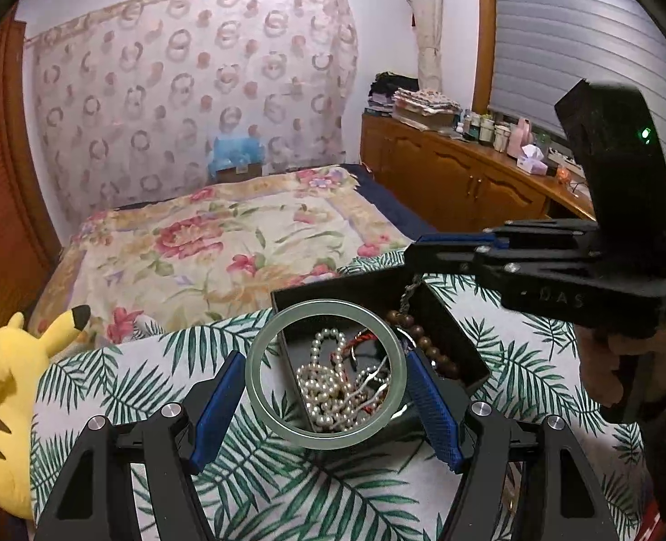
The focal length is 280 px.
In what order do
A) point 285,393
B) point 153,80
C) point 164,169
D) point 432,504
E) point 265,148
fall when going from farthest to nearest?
point 265,148
point 164,169
point 153,80
point 285,393
point 432,504

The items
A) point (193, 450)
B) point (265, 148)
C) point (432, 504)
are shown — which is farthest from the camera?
point (265, 148)

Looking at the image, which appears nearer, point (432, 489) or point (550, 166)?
point (432, 489)

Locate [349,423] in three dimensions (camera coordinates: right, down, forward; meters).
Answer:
(0.013, 0.111, 0.181)

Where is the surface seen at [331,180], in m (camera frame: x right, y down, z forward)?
(-0.004, -0.429, 1.287)

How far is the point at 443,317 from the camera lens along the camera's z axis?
0.214 m

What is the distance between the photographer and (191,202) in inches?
43.24

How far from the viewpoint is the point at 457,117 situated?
1.484 meters

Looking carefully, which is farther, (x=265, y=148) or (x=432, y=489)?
(x=265, y=148)

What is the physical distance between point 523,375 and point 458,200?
1.360 meters

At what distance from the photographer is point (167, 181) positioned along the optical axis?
1612 millimetres

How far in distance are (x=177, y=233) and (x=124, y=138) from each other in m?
1.121

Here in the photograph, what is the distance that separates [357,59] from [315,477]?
2.273m

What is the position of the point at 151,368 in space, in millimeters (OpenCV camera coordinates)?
(-168, 90, 208)

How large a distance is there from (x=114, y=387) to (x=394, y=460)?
25.4cm

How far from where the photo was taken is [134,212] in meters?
1.009

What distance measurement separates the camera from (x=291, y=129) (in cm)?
179.4

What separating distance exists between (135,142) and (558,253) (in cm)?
203.9

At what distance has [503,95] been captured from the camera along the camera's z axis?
1.279m

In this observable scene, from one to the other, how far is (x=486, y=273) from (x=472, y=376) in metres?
0.105

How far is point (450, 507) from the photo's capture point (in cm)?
13.3

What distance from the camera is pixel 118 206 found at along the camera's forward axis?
4.934ft

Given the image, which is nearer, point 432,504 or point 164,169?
point 432,504
